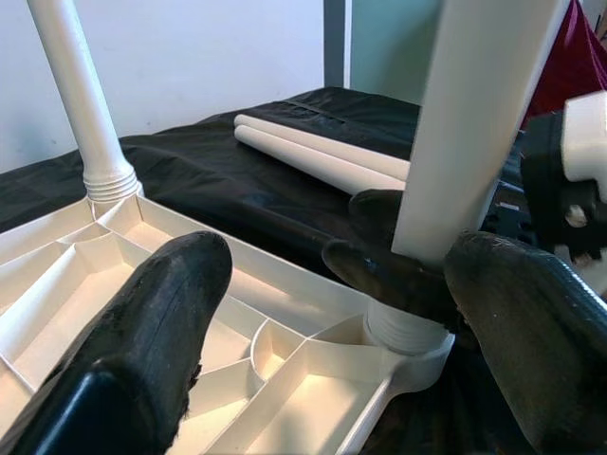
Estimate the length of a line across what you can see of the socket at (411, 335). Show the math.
True size ≈ 4.4 cm
Edges: (363, 318), (439, 346)
Apparent size = √((439 − 363)² + (346 − 318)²) = 81 px
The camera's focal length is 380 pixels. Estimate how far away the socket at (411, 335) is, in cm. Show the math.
Depth = focal length × true size / apparent size = 380 × 4.4 / 81 = 20.6 cm
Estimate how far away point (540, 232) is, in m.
0.149
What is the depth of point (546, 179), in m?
0.138
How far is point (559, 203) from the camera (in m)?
0.140
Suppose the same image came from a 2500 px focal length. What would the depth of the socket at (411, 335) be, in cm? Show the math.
Depth = focal length × true size / apparent size = 2500 × 4.4 / 81 = 135.8 cm
